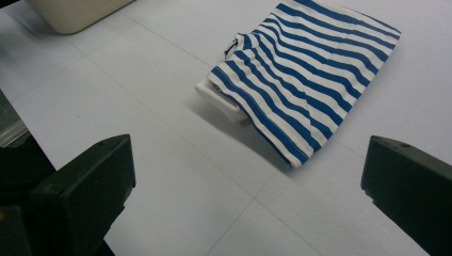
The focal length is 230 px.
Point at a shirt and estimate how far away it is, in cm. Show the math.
Location: (309, 80)
Opposite edges: (253, 29), (352, 104)
Apparent size = √((352 − 253)² + (104 − 29)²) = 124 px
True size ≈ 14.0 cm
Distance from the camera = focal length × true size / apparent size = 230 × 14.0 / 124 = 26.0 cm
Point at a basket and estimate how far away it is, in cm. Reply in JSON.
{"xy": [75, 11], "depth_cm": 33.0}
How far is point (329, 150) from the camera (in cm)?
21.4
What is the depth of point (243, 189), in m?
0.203
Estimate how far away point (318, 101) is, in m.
0.219
